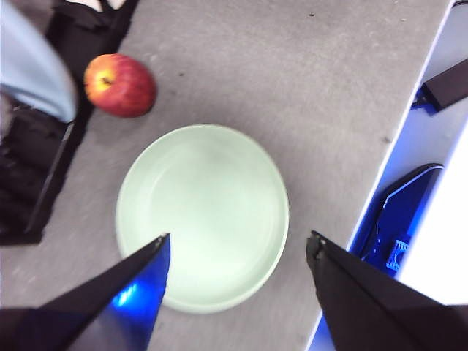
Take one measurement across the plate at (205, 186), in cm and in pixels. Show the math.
Actual size: about 19.7 cm
Opposite edges: (148, 147), (262, 285)
Apparent size = sqrt((262 - 148)^2 + (285 - 147)^2) = 179 px
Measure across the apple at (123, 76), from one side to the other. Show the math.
Actual size: about 6.5 cm
Opposite edges: (107, 111), (133, 58)
Apparent size = sqrt((133 - 107)^2 + (111 - 58)^2) = 59 px
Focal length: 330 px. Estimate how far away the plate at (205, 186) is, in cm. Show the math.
Depth = focal length * actual size / apparent size = 330 * 19.7 / 179 = 36.3 cm
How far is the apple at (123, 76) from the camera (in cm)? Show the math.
Depth = focal length * actual size / apparent size = 330 * 6.5 / 59 = 36.4 cm
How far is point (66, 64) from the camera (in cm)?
46.1
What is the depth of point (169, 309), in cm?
38.3
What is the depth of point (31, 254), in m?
0.450
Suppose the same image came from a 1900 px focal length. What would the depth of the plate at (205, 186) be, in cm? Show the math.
Depth = focal length * actual size / apparent size = 1900 * 19.7 / 179 = 209.1 cm
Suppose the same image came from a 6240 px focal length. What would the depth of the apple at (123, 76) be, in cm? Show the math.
Depth = focal length * actual size / apparent size = 6240 * 6.5 / 59 = 687.5 cm
